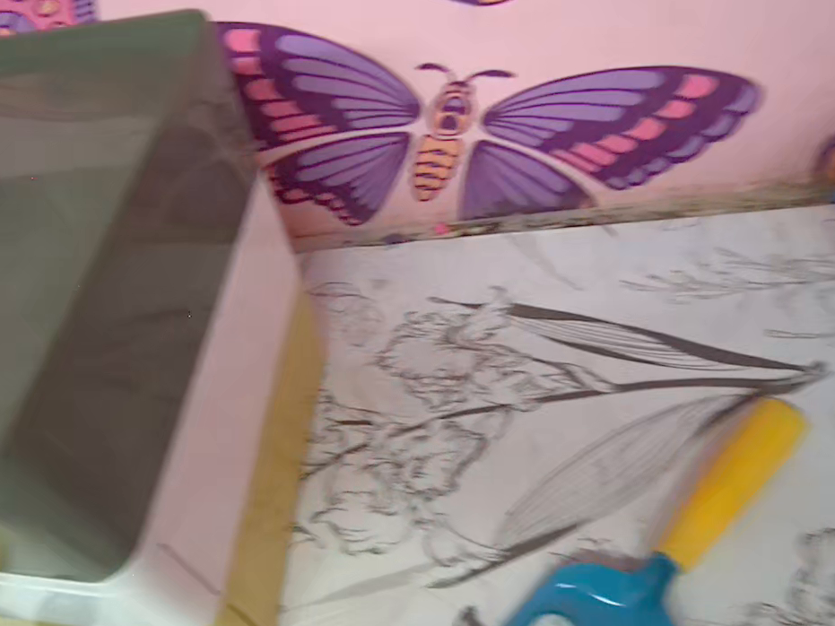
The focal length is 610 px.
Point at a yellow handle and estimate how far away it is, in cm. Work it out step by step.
Position in the image: (758, 447)
Endpoints: (672, 560), (789, 404)
Size in pixels = sqrt((789 - 672)^2 + (560 - 404)^2) = 195 px
Real size: about 9.8 cm
Distance = focal length * real size / size in pixels = 610 * 9.8 / 195 = 30.7 cm
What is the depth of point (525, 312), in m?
0.40
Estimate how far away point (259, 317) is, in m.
0.30
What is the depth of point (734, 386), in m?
0.34
